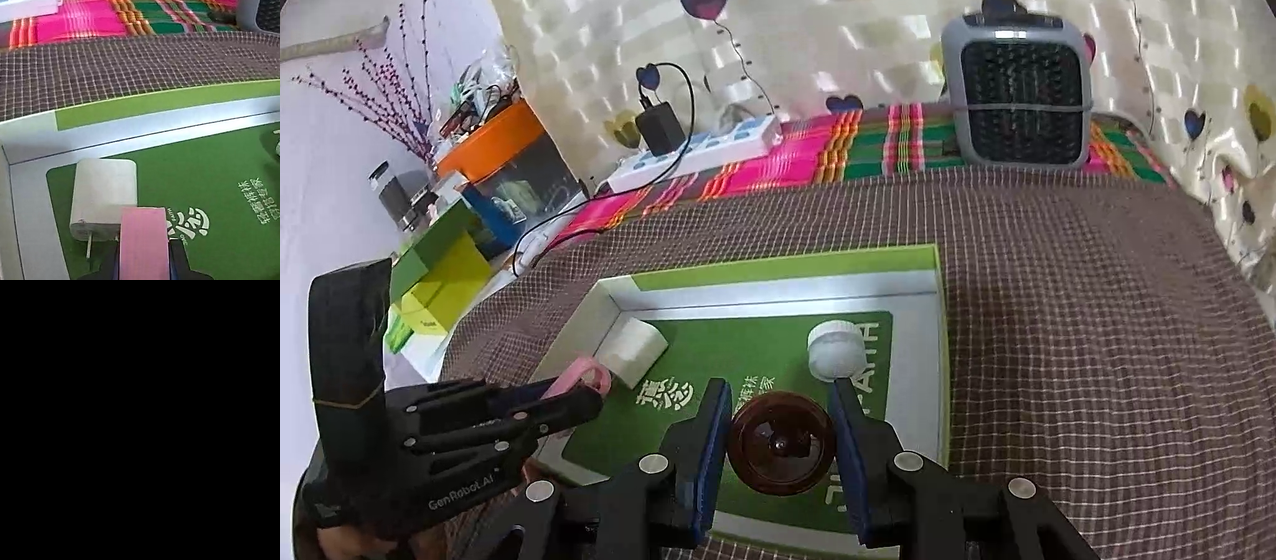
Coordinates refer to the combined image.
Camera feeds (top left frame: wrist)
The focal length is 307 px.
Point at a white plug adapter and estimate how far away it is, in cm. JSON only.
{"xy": [104, 198], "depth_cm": 14.8}
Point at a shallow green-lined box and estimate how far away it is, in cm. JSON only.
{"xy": [141, 104], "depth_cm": 18.3}
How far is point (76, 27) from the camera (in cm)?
30.6
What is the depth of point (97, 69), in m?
0.250
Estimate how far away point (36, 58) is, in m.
0.248
